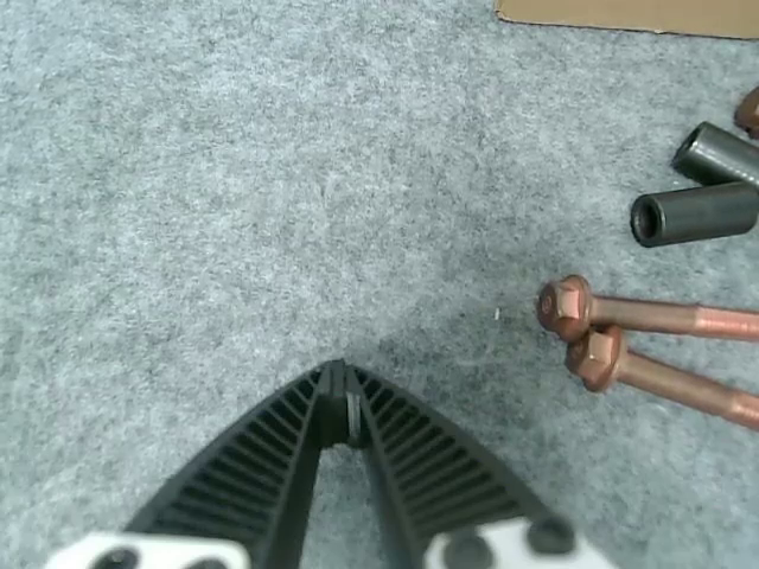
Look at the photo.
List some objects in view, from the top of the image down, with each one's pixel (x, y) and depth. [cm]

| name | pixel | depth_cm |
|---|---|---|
| black metal tube | [709, 154] | 18.1 |
| black metal tube | [680, 216] | 17.1 |
| copper flange bolt | [568, 307] | 15.7 |
| copper flange bolt | [601, 359] | 15.1 |

